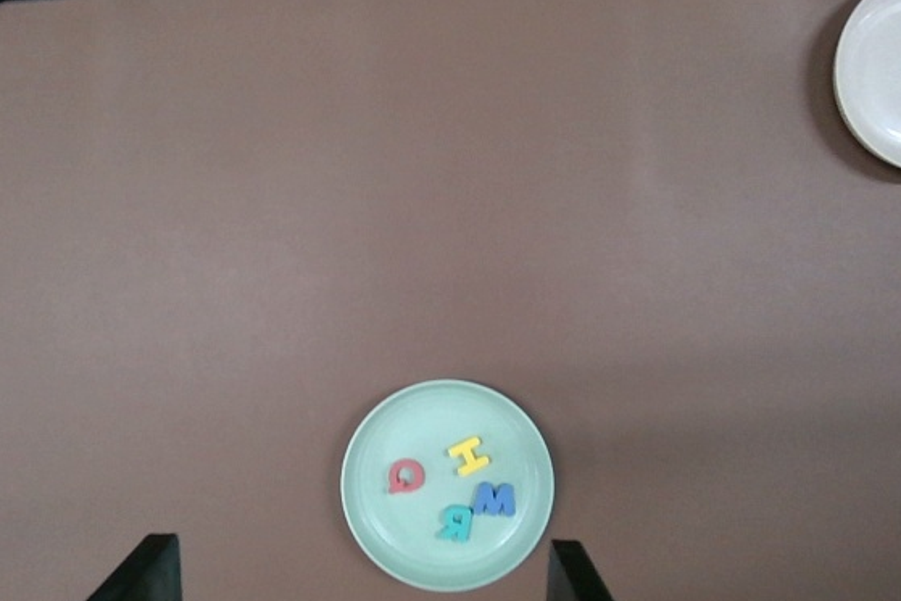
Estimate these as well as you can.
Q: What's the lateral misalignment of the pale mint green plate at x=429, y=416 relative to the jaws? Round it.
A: right 3 centimetres
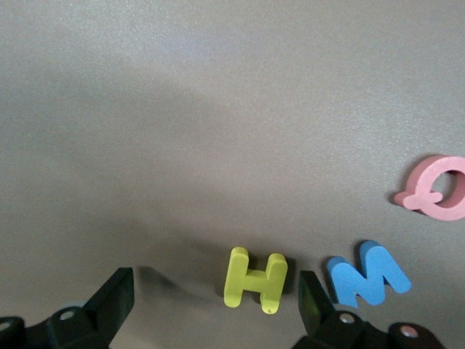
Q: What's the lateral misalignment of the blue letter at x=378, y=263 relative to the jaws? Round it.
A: right 8 centimetres
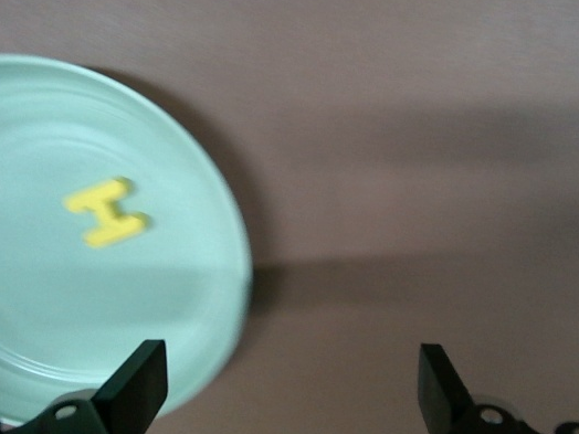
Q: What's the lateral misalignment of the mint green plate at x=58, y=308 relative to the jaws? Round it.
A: left 14 centimetres
